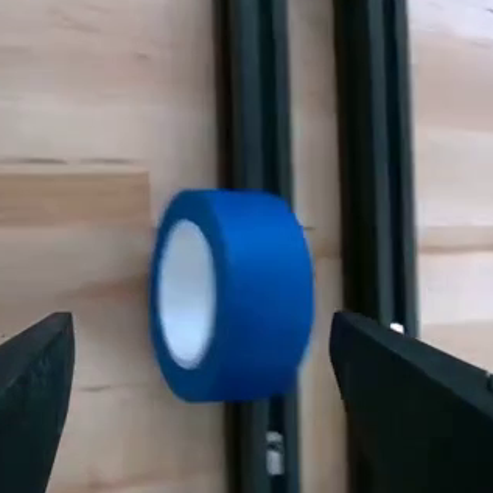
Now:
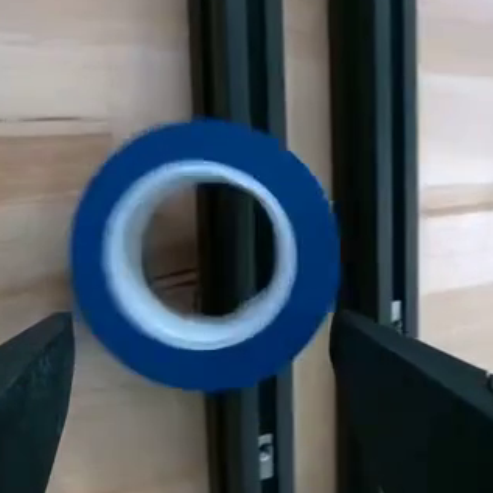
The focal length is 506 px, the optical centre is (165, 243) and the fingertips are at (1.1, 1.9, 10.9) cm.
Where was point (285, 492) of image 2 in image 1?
[293, 489]
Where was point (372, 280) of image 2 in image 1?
[373, 304]
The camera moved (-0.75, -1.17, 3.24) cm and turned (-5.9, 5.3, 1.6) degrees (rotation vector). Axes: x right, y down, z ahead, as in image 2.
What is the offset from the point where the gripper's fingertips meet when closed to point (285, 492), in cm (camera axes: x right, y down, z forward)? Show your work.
Match in image 1: (293, 489)
Lens distortion: small
Corrected for the turn = (293, 489) rotated by (5.9, -5.3, -1.6) degrees = (246, 421)
Disparity in y = 421 - 492 = -71 px
Pixels from centre = 421 - 243 = 178 px
Depth = (focal length * move down - pixels from centre * move ahead) / disparity = (506 * (-1.17) - 178 * 3.24) / (-71) = (-592.02 - 576.72) / (-71) = -1168.74 / (-71) = 16.5 cm
Right of the camera = (x - centre x) * depth / focal length = (285 - 165) * 16.5 / 506 = 3.9 cm
Down from the camera = (y - centre y) * depth / focal length = (492 - 243) * 16.5 / 506 = 8.1 cm
Offset = (right, down, depth) - fingertips = (3.9, 8.1, 16.5) - (1.1, 1.9, 10.9) = (2.8, 6.2, 5.6) cm
Between the fingers? no
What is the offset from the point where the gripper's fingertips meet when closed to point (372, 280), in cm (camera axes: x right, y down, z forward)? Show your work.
Match in image 1: (373, 304)
Lens distortion: small
Corrected for the turn = (373, 304) rotated by (5.9, -5.3, -1.6) degrees = (320, 245)
Disparity in x = 320 - 372 = -52 px
Pixels from centre = 320 - 165 = 155 px
Depth = (focal length * move right - pixels from centre * move ahead) / disparity = (506 * (-0.75) - 155 * 3.24) / (-52) = (-379.5 - 502.2) / (-52) = -881.7 / (-52) = 17.0 cm
Right of the camera = (x - centre x) * depth / focal length = (372 - 165) * 17.0 / 506 = 7.0 cm
Down from the camera = (y - centre y) * depth / focal length = (280 - 243) * 17.0 / 506 = 1.2 cm
Offset = (right, down, depth) - fingertips = (7.0, 1.2, 17.0) - (1.1, 1.9, 10.9) = (5.9, -0.7, 6.1) cm
Between the fingers? no
